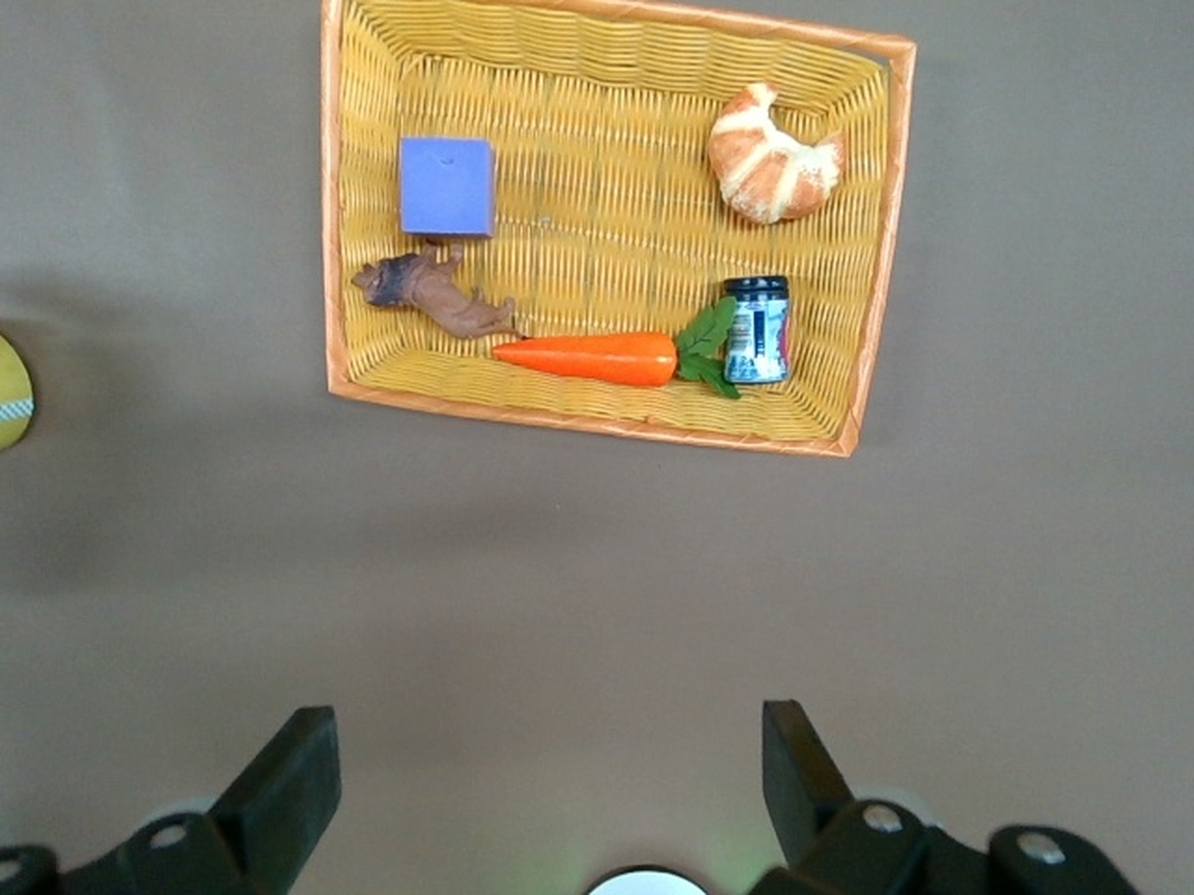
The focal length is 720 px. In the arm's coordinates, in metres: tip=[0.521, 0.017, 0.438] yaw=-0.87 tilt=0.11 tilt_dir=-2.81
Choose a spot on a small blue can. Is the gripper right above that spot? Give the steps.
Small blue can: at (756, 353)
Where the gripper would land: (601, 419)
Gap right in the image ≈ 0.115 m
Gap up in the image ≈ 0.047 m
Image right, in the arm's axes = (cos(yaw), sin(yaw)) = (cos(-0.87), sin(-0.87)) = (0.645, -0.764)
Image up, in the arm's axes = (-sin(yaw), cos(yaw)) = (0.764, 0.645)
Move = gap right · image right + gap up · image up = 0.115 · (0.645, -0.764) + 0.047 · (0.764, 0.645) = (0.110, -0.058) m
Target = tip + move = (0.521, 0.017) + (0.110, -0.058) = (0.631, -0.041) m
Length of the move = √(0.110² + (-0.058)²) = 0.124 m
Lined up (within 0.02 m)? 0.124 ≥ 0.02, so no
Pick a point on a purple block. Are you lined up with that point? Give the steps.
Purple block: at (444, 176)
Where the gripper would land: (601, 419)
Gap right in the image ≈ -0.105 m
Gap up in the image ≈ 0.173 m
Image right, in the arm's axes = (cos(yaw), sin(yaw)) = (cos(-0.87), sin(-0.87)) = (0.645, -0.764)
Image up, in the arm's axes = (-sin(yaw), cos(yaw)) = (0.764, 0.645)
Move = gap right · image right + gap up · image up = -0.105 · (0.645, -0.764) + 0.173 · (0.764, 0.645) = (0.064, 0.192) m
Target = tip + move = (0.521, 0.017) + (0.064, 0.192) = (0.585, 0.209) m
Length of the move = √(0.064² + 0.192²) = 0.202 m
Lined up (within 0.02 m)? 0.202 ≥ 0.02, so no
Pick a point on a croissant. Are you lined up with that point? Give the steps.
Croissant: at (773, 176)
Where the gripper would land: (601, 419)
Gap right in the image ≈ 0.124 m
Gap up in the image ≈ 0.172 m
Image right, in the arm's axes = (cos(yaw), sin(yaw)) = (cos(-0.87), sin(-0.87)) = (0.645, -0.764)
Image up, in the arm's axes = (-sin(yaw), cos(yaw)) = (0.764, 0.645)
Move = gap right · image right + gap up · image up = 0.124 · (0.645, -0.764) + 0.172 · (0.764, 0.645) = (0.211, 0.016) m
Target = tip + move = (0.521, 0.017) + (0.211, 0.016) = (0.732, 0.033) m
Length of the move = √(0.211² + 0.016²) = 0.212 m
Lined up (within 0.02 m)? 0.212 ≥ 0.02, so no
